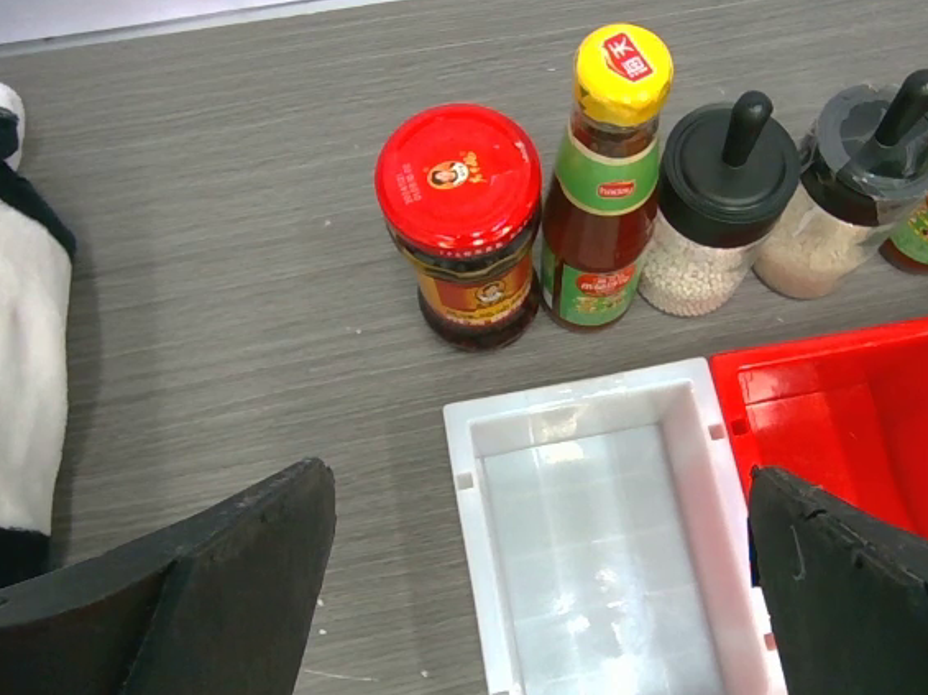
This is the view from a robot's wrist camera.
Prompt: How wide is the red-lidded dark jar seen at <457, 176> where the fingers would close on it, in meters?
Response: Around 0.059 m

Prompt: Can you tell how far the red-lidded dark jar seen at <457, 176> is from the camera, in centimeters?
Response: Around 27.7 cm

